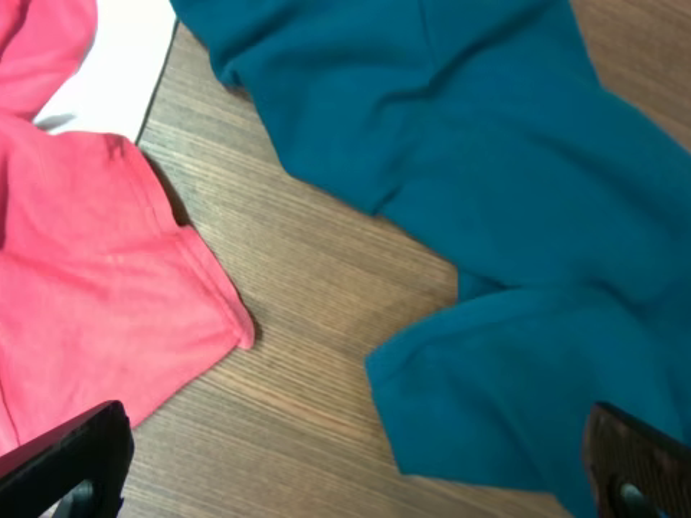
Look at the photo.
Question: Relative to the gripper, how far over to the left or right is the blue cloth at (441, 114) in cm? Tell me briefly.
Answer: Estimate: 5.1 centimeters right.

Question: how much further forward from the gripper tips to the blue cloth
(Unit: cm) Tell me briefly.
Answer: 23.5 centimeters along the approach axis.

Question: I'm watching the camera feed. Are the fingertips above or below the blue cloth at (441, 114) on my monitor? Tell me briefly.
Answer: In the camera image, the fingertips are below the blue cloth at (441, 114).

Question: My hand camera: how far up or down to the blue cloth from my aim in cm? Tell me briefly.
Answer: Estimate: 2.5 centimeters up.

